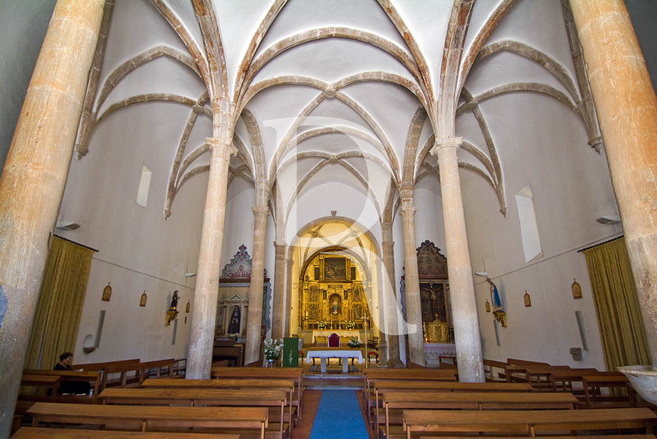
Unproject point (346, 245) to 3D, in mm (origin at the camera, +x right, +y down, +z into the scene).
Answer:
(1353, 1932, 27141)

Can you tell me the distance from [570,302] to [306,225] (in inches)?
473

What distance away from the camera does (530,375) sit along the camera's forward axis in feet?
28.2

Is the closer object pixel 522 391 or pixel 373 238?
pixel 522 391

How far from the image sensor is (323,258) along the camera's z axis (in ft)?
107

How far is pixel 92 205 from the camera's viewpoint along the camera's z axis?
10.1m

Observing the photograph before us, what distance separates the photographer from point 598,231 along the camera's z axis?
926 centimetres

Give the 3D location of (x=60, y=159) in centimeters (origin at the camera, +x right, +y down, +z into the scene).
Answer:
(-253, -57, 346)

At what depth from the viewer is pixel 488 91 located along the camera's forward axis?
36.6 feet

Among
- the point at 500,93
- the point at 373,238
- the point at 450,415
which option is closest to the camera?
the point at 450,415

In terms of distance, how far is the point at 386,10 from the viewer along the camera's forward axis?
29.2ft

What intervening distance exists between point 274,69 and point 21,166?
28.2 ft

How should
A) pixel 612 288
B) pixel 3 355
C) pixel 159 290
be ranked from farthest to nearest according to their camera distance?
pixel 159 290 > pixel 612 288 > pixel 3 355

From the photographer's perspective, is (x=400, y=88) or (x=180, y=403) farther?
(x=400, y=88)

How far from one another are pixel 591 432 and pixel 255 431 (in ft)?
17.7

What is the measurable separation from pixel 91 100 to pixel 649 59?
482 inches

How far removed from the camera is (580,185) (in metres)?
9.73

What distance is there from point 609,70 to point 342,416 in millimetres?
7374

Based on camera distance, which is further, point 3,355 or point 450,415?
point 450,415

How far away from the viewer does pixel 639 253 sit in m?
3.22

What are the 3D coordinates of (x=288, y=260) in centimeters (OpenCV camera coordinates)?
(-206, 210, 1870)

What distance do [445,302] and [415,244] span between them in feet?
18.5

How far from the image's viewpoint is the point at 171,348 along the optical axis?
48.2ft
